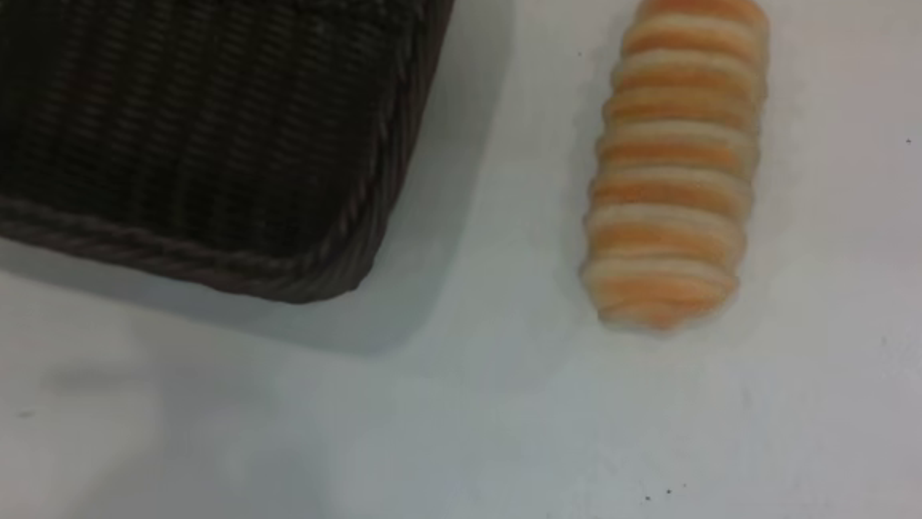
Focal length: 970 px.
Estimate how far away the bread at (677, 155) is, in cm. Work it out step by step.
Actual size ≈ 6.2 cm
Endpoints: (597, 144), (754, 166)
Size in pixels = √((754 − 597)² + (166 − 144)²) = 159 px
Depth = focal length × actual size ÷ size in pixels = 970 × 6.2 ÷ 159 = 37.8 cm
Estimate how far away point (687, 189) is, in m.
0.381
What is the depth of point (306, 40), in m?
0.473
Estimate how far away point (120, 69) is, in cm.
48.7
